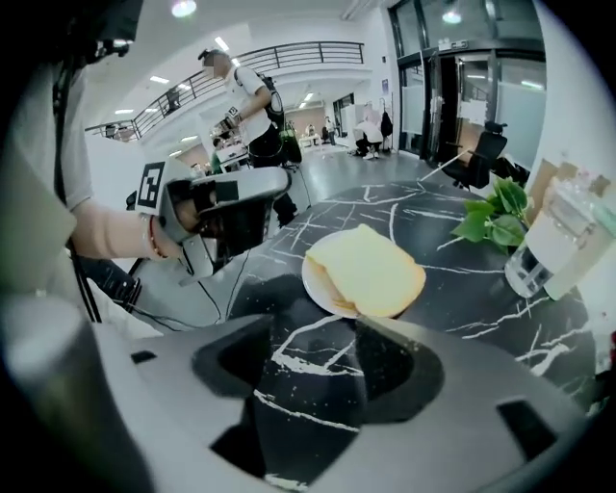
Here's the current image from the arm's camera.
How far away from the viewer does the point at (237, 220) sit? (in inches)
6.0

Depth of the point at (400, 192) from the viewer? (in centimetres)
35.9

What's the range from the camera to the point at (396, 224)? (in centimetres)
26.4

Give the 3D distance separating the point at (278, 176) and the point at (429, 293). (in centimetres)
23.2

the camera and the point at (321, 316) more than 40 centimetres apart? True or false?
false

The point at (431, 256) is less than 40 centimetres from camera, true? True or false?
true

